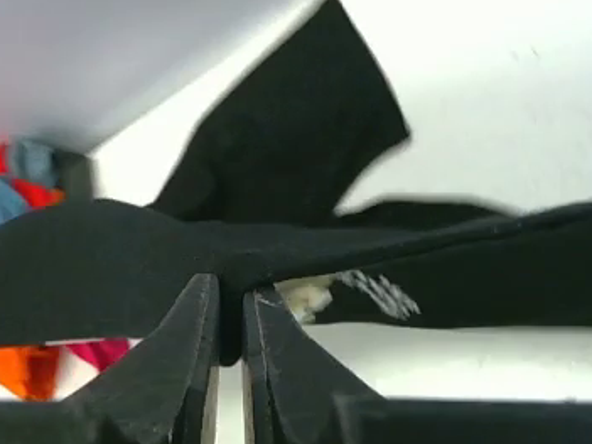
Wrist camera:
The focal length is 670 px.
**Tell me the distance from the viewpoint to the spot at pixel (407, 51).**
61.5 cm

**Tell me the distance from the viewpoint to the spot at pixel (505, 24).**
56.2 cm

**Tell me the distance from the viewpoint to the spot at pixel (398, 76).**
61.7 cm

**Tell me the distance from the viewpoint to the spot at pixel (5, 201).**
78.7 cm

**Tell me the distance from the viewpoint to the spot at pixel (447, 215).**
55.7 cm

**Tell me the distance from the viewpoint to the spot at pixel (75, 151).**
88.8 cm

